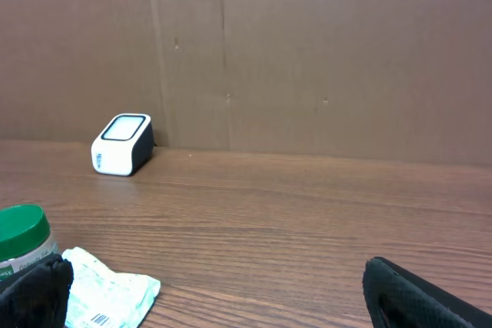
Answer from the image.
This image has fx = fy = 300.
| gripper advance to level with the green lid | 159 mm. |
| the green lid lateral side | Left. |
